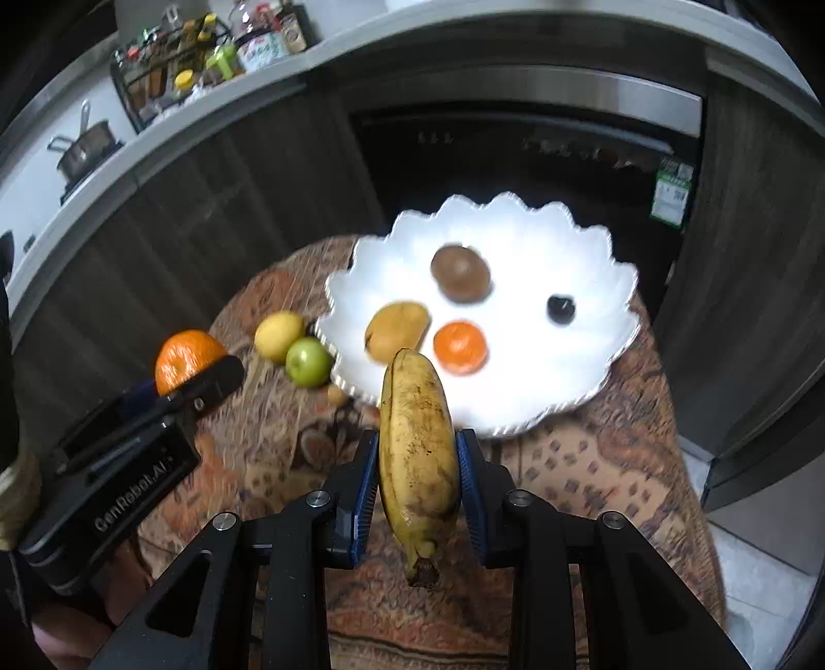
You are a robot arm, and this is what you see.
Edge to edge, how wide is the banana at pixel <419, 480>?
0.026 m
